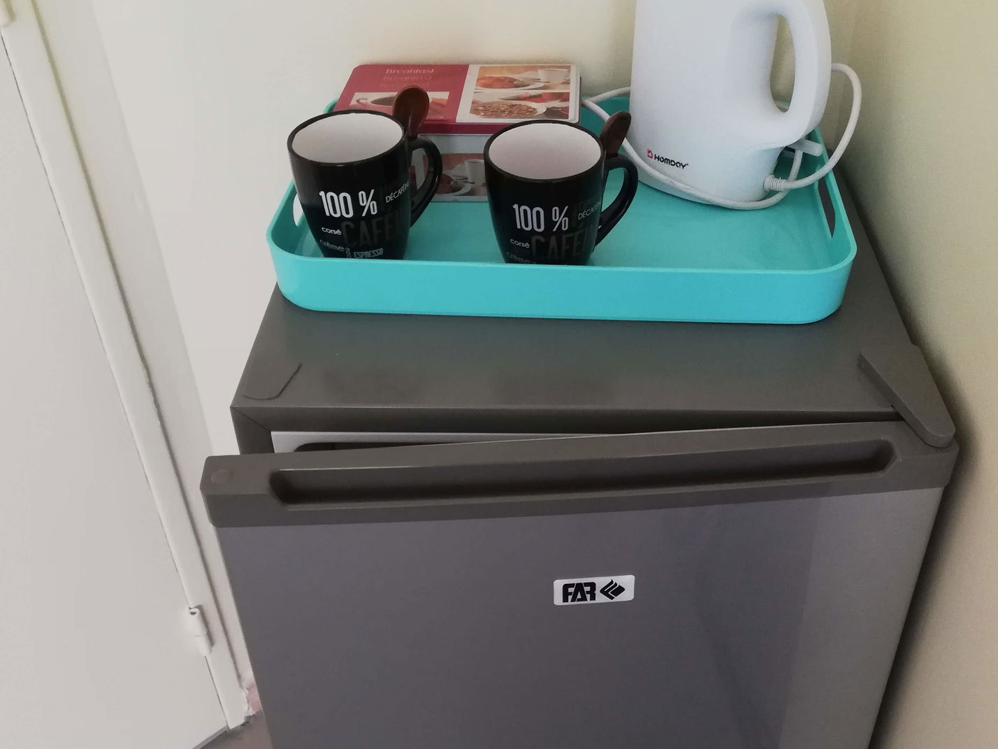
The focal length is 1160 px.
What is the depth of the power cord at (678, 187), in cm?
101.6
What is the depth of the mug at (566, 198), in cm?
87.6
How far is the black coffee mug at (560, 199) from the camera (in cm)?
87.6
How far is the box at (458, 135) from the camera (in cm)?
103.2
